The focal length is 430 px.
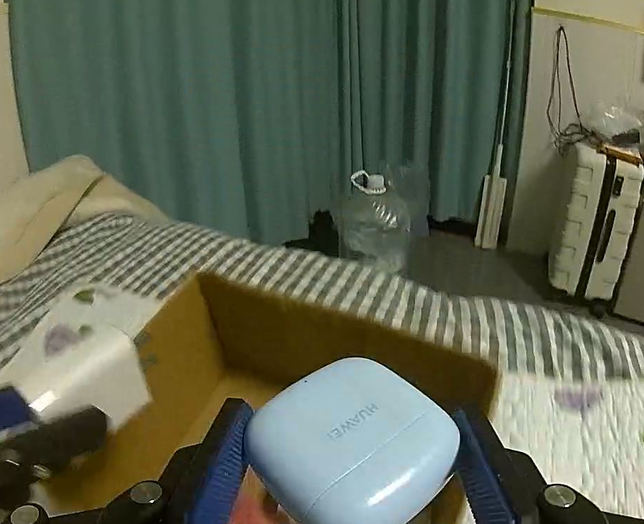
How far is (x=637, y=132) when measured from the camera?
1.171 m

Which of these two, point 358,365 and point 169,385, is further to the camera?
point 169,385

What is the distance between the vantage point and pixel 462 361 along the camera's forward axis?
0.243m

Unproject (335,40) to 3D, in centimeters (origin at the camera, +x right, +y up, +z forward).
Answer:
(5.1, 109.6, 195.7)

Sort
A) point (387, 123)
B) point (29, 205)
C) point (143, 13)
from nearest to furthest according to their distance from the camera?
point (29, 205)
point (143, 13)
point (387, 123)

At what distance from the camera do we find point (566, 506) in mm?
64

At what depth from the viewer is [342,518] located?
0.274 ft

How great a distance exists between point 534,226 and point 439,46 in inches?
37.56

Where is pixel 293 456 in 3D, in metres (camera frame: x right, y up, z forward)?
(-0.007, -0.045, 0.095)

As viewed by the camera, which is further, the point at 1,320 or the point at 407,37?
the point at 407,37

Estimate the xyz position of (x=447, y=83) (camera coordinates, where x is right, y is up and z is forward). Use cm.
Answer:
(56.0, 82.7, 182.1)

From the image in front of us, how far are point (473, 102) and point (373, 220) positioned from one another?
84.7 centimetres

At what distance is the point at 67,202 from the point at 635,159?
5.278ft

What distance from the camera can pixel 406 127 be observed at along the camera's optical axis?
204.8 centimetres

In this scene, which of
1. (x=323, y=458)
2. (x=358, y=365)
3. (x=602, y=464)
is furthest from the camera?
(x=602, y=464)

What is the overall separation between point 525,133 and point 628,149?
57.4cm

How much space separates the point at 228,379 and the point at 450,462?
292 mm

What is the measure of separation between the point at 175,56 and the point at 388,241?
975 mm

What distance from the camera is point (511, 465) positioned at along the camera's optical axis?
0.081m

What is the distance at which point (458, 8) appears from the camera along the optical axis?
1653 millimetres

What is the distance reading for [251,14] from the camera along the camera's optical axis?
1.414m

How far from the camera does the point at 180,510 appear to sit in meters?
0.070
